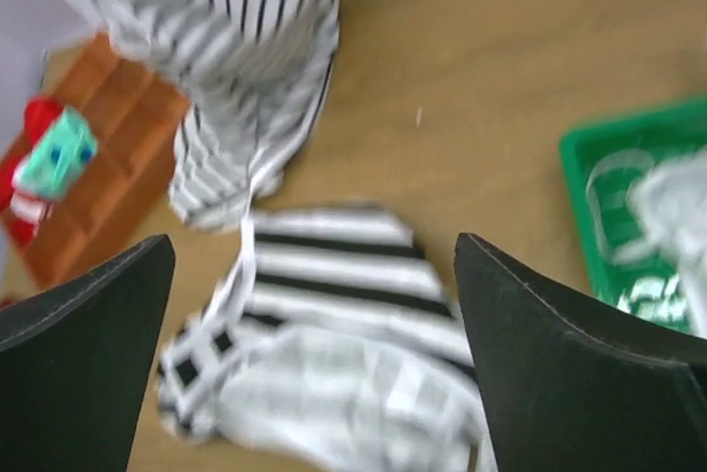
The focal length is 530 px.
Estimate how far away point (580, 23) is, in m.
0.484
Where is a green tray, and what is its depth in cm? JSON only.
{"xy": [674, 130], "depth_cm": 38.5}
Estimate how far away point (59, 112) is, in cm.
70.2
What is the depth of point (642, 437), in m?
0.061
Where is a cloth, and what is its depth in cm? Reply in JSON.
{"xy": [326, 356], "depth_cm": 43.1}
